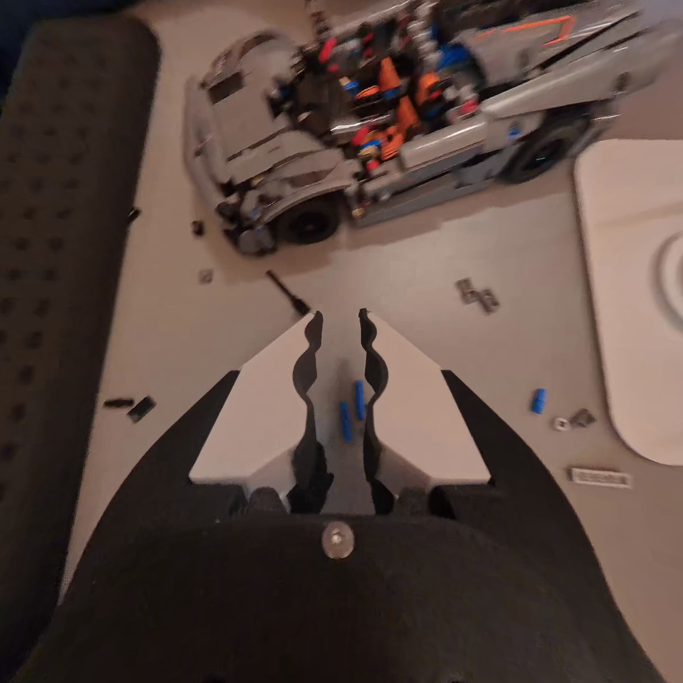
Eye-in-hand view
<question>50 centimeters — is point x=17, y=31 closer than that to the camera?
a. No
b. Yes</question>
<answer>b</answer>
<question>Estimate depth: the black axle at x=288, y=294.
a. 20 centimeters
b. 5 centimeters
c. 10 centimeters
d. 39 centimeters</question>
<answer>a</answer>
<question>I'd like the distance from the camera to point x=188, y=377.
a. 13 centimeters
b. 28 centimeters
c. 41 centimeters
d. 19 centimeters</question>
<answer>d</answer>
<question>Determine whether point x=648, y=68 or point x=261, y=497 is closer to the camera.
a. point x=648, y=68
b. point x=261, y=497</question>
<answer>b</answer>
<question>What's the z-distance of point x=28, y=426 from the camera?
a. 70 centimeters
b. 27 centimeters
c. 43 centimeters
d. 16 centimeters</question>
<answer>d</answer>
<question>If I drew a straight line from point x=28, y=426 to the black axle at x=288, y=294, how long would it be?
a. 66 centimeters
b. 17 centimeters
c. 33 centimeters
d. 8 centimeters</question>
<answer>b</answer>
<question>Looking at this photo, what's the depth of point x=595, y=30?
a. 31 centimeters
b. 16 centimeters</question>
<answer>b</answer>
